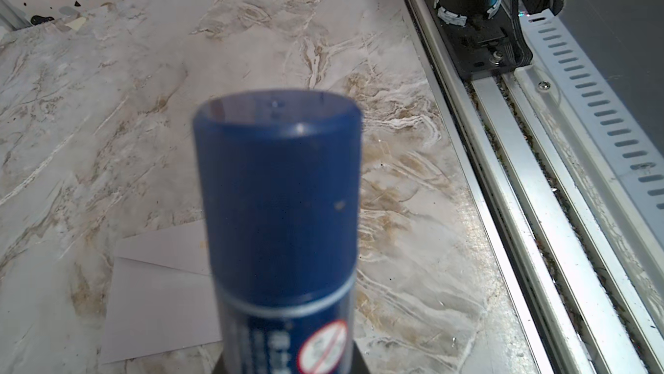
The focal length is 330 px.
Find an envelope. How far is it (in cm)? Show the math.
Pixel: (163, 304)
Opposite edges: (143, 234), (161, 352)
Apparent span = sqrt((161 - 143)^2 + (352 - 234)^2) = 119 px
Real span ≈ 11.1 cm
Depth = focal length * real span / apparent span = 330 * 11.1 / 119 = 30.8 cm
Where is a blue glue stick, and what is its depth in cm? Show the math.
Pixel: (294, 349)
Opposite edges: (212, 271), (355, 271)
Apparent span = 355 - 212 = 143 px
Real span ≈ 2.2 cm
Depth = focal length * real span / apparent span = 330 * 2.2 / 143 = 5.1 cm
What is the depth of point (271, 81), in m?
0.412
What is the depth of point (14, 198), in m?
0.415
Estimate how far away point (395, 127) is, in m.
0.341
